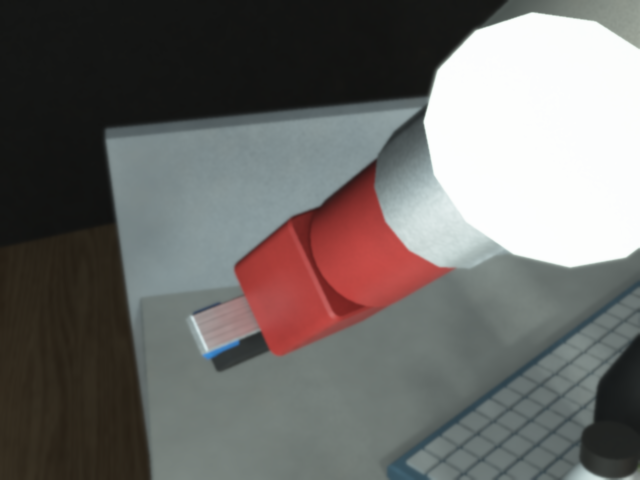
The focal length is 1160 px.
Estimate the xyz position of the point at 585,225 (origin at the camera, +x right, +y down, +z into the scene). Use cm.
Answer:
(6.1, -0.3, 26.4)

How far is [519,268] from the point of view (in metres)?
1.038

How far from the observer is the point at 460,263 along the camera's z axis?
0.332 m

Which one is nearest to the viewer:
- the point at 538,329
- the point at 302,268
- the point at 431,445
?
the point at 302,268

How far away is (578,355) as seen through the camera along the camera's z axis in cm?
90.0

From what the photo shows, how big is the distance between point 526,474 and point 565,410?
0.077m

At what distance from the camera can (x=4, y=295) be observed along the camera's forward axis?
104.73 inches

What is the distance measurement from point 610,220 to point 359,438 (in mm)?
605

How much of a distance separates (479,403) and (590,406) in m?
0.080

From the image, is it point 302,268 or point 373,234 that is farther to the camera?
point 302,268

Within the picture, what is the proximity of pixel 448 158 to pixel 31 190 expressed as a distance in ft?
8.655

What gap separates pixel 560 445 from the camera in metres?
0.807

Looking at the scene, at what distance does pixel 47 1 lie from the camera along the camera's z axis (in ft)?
8.545

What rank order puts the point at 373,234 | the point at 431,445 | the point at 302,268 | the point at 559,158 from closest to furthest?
1. the point at 559,158
2. the point at 373,234
3. the point at 302,268
4. the point at 431,445

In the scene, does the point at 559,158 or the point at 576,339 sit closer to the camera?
the point at 559,158

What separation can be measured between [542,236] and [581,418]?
0.591 metres

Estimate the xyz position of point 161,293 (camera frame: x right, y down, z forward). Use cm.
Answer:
(-14.0, 4.7, 101.9)

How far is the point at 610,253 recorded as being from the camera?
0.265 m

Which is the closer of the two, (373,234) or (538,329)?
(373,234)

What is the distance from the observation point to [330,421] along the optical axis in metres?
0.864

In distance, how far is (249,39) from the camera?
9.302 ft

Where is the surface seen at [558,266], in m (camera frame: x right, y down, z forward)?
(0.214, 0.024, 1.039)

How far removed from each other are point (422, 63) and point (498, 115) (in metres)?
2.838
